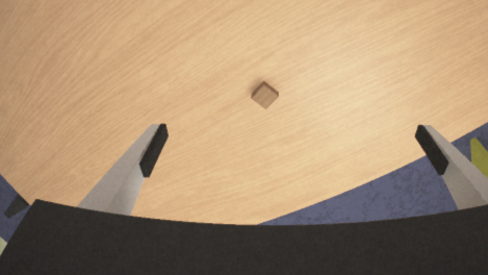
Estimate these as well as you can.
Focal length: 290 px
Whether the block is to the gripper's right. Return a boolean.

false

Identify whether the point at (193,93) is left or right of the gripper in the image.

left

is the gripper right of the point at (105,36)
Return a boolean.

true

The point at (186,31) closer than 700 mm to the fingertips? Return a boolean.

true

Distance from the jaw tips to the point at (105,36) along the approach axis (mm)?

290

